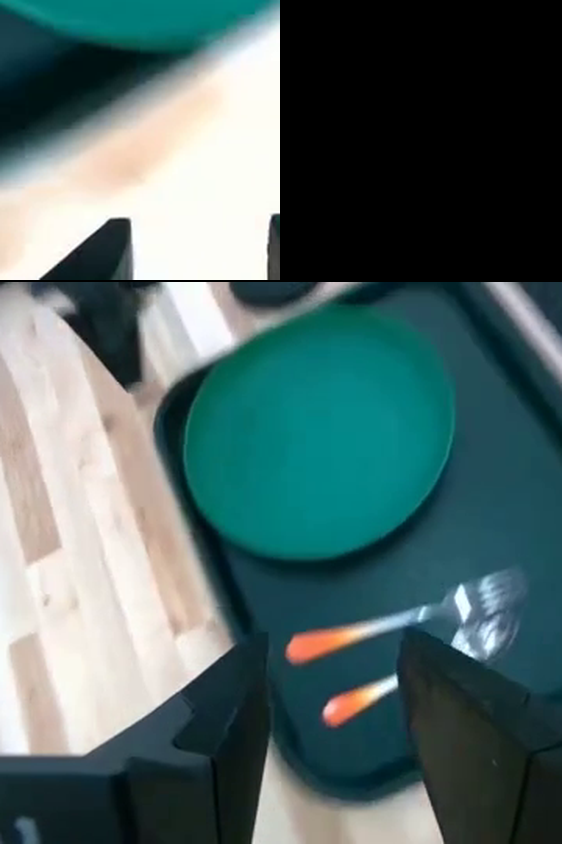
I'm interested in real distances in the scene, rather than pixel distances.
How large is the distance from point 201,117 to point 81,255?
0.18m

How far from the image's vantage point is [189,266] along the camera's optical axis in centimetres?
30.1

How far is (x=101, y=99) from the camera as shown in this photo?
186 mm

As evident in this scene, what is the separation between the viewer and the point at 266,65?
11.30 inches

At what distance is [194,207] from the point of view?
0.28 meters

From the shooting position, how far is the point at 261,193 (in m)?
0.33

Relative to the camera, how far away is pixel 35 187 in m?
0.21

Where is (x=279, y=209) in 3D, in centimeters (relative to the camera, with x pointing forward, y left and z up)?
(35.3, -8.5, -4.2)

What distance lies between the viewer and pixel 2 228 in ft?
0.67

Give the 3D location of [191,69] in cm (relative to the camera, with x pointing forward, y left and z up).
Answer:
(24.6, -2.2, 3.0)

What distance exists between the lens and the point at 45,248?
221 mm

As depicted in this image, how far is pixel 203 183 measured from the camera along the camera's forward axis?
28.4 centimetres

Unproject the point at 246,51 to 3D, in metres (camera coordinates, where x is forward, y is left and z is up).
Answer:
(0.270, -0.050, 0.041)
